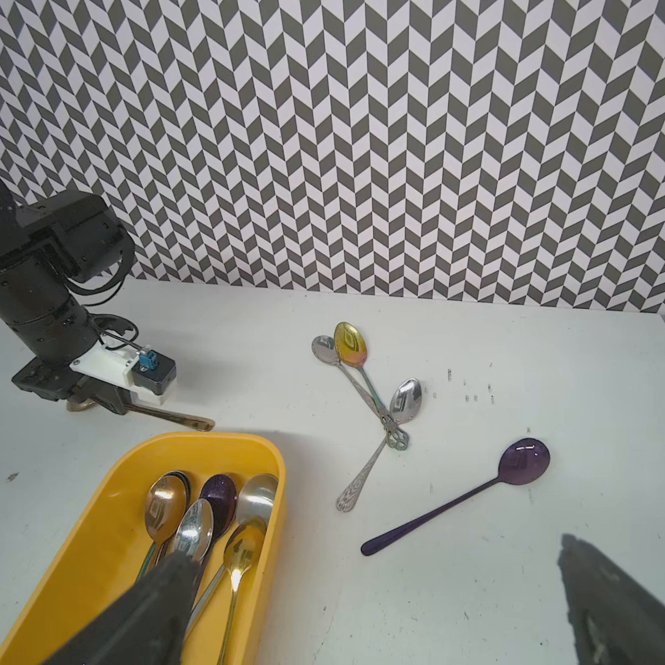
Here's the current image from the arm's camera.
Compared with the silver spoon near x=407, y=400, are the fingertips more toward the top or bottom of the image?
bottom
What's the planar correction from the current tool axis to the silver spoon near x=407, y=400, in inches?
right: 2.6 in / down: 6.6 in
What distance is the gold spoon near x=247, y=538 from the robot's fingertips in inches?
11.0 in
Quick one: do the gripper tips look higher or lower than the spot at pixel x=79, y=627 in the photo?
higher
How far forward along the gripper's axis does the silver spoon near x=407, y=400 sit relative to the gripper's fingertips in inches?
12.2 in
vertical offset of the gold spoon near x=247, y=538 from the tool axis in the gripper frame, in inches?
down: 8.1 in
